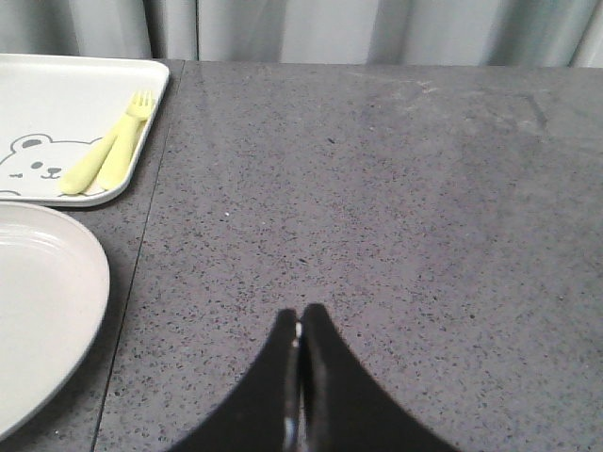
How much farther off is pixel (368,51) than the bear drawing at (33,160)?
8.8 inches.
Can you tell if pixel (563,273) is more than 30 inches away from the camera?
No.
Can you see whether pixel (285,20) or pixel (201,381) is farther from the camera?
Pixel (285,20).
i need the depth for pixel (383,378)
11.5 inches.
